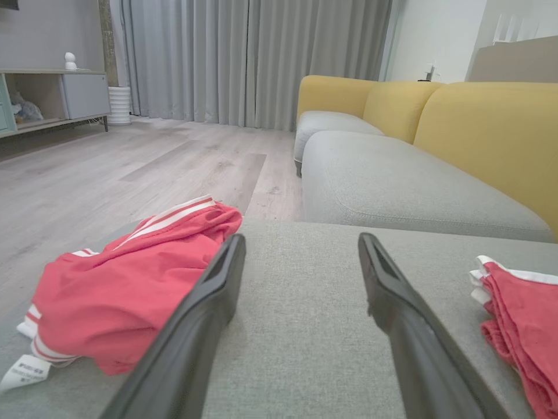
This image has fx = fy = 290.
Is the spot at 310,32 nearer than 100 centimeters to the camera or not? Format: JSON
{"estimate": false}

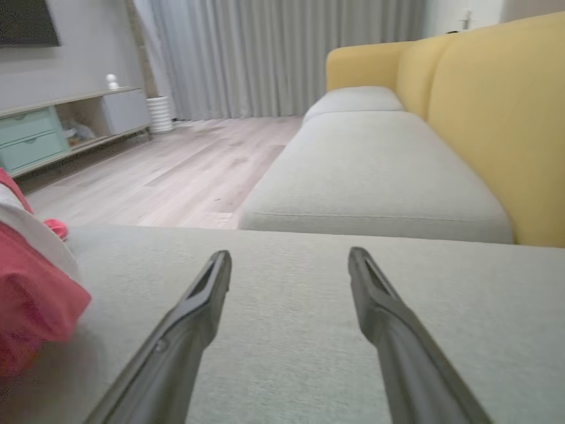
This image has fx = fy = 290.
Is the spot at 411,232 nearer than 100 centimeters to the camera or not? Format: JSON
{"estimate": true}

